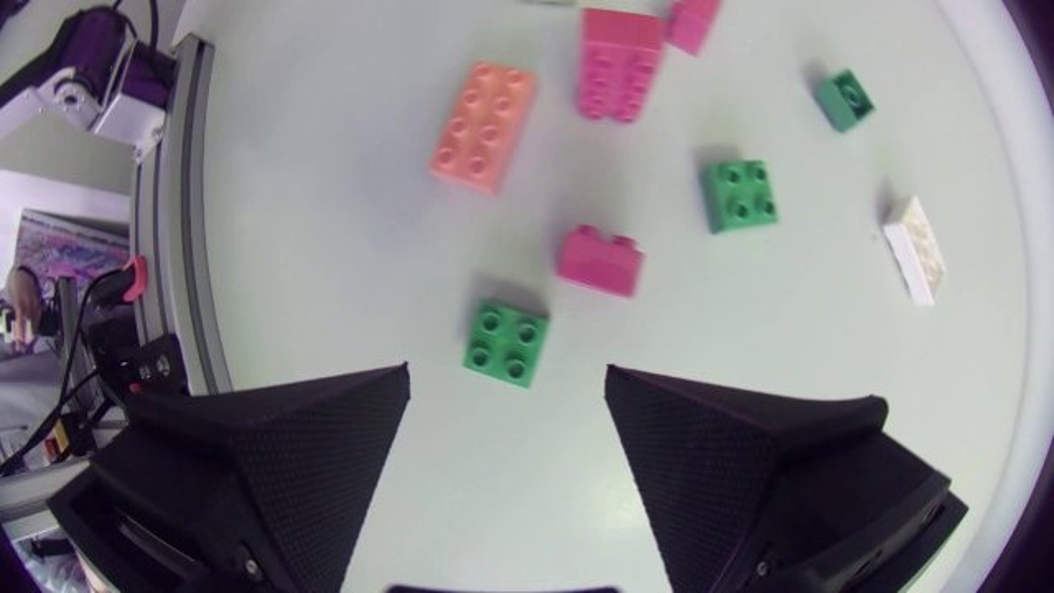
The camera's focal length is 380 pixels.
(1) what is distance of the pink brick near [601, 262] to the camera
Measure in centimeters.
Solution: 14.2
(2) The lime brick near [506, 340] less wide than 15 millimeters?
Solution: no
